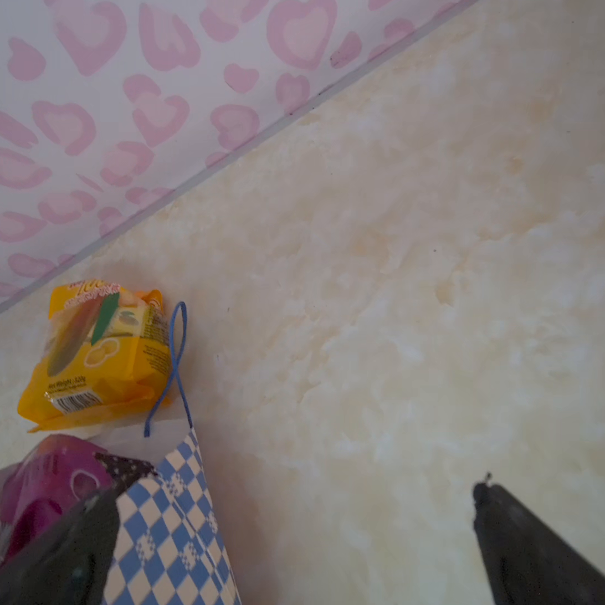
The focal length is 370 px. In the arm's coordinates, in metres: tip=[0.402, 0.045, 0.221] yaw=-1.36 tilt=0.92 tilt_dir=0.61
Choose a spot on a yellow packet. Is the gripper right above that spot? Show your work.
Yellow packet: at (102, 372)
Going straight down, the gripper lands at: (420, 465)
Error right in the picture ≈ -0.263 m
Error up in the picture ≈ 0.073 m
Picture right, in the arm's axes = (cos(yaw), sin(yaw)) = (cos(-1.36), sin(-1.36)) = (0.209, -0.978)
Picture up, in the arm's axes = (-sin(yaw), cos(yaw)) = (0.978, 0.209)
Move = error right × picture right + error up × picture up = -0.263 × (0.209, -0.978) + 0.073 × (0.978, 0.209) = (0.016, 0.272) m
Target = tip + move = (0.402, 0.045) + (0.016, 0.272) = (0.418, 0.317) m
Distance to move = √(0.016² + 0.272²) = 0.272 m
Lined up (within 0.02 m)? 0.272 ≥ 0.02, so no
